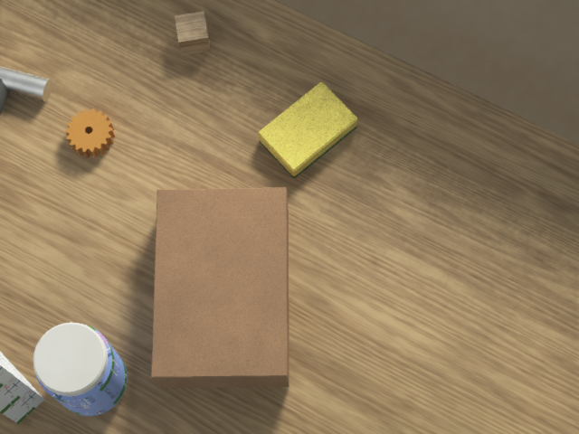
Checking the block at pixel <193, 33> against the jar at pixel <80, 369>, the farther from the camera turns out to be the block.
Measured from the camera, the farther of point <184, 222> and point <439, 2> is point <439, 2>.
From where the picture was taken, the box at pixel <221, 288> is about 1.26 meters away.
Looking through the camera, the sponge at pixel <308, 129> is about 1.35 meters away.
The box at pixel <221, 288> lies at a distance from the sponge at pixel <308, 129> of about 0.22 meters.
